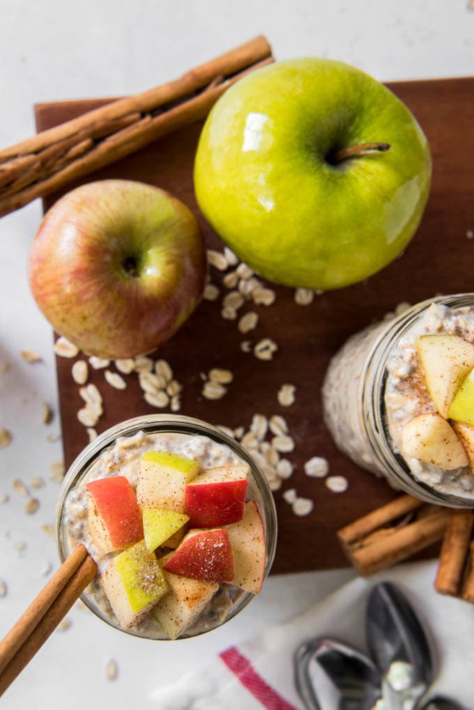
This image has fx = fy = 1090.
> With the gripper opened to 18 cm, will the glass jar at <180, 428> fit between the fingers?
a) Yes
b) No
a
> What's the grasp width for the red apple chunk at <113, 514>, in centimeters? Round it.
2 cm.
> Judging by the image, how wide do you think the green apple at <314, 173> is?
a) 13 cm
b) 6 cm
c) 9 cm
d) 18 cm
c
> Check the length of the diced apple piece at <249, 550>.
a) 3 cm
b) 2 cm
a
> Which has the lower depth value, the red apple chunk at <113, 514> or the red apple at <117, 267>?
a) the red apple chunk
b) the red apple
a
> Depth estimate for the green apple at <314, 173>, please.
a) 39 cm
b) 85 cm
a
